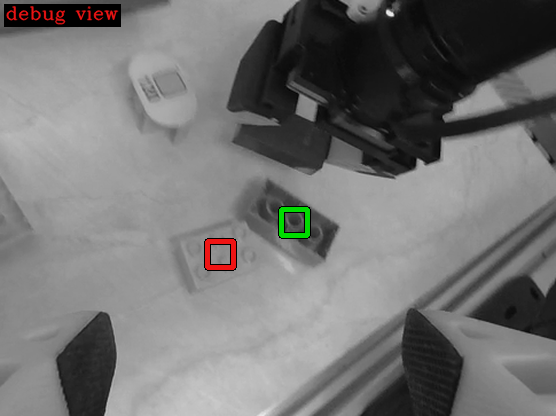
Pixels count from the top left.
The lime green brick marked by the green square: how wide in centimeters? 3.6 cm
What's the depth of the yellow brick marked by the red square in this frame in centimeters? 28.8 cm
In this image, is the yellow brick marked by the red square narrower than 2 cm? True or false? False
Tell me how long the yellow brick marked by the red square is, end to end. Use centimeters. 5.0 cm
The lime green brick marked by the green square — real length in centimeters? 6.5 cm
